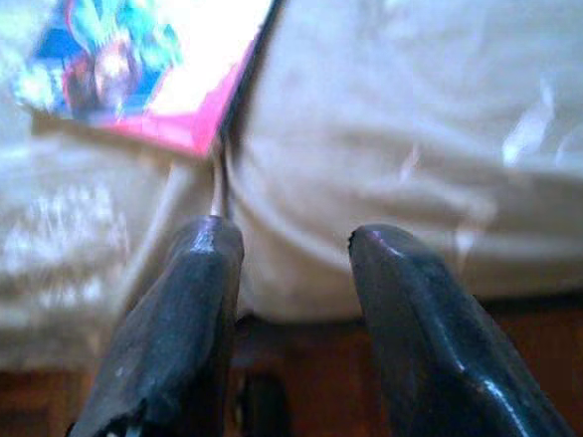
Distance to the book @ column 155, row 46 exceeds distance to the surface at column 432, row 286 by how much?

8.0 inches

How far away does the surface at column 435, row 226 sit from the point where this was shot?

10.5 inches

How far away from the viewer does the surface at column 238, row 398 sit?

26.9 inches

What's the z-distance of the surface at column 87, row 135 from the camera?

10.5 inches

